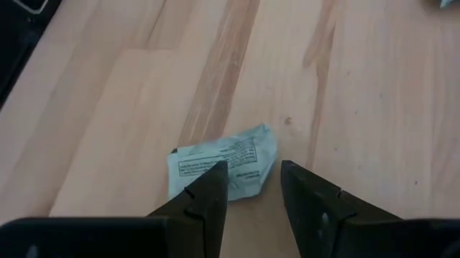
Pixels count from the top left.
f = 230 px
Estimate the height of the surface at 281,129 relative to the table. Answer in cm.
About 0.0 cm.

